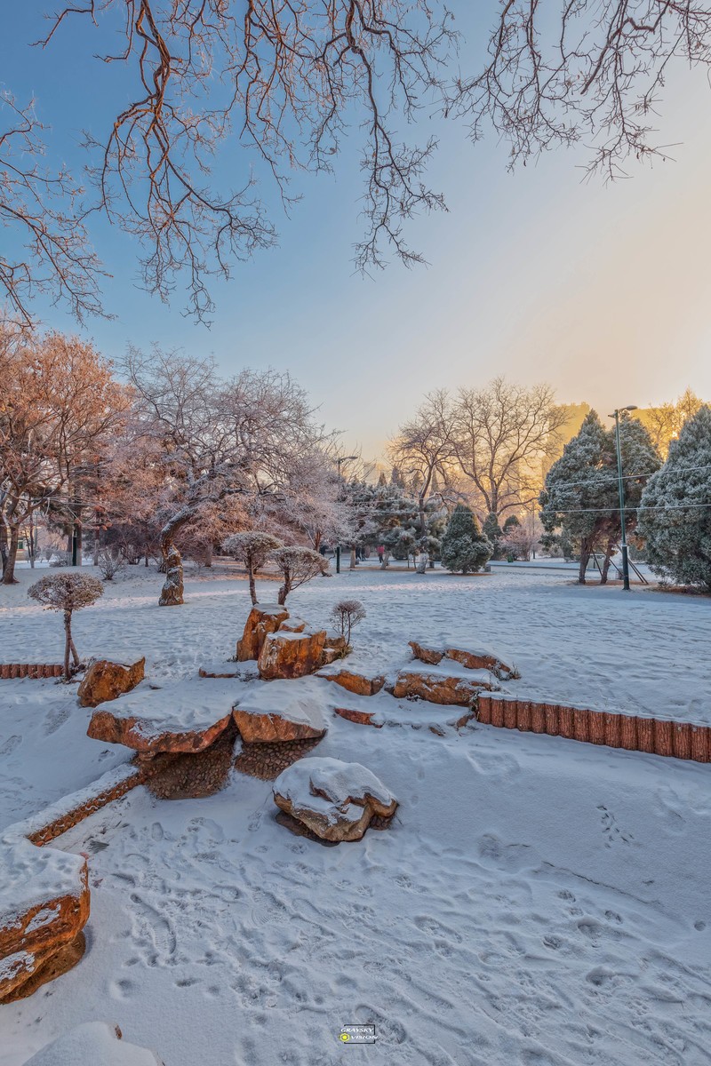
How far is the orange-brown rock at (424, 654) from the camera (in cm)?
490.2
